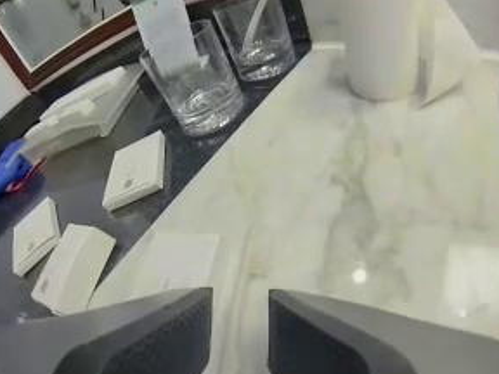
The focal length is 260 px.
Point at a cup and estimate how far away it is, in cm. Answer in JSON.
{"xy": [203, 96], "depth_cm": 24.7}
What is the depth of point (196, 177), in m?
0.222
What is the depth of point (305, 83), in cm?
26.6
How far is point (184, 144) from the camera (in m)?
0.266
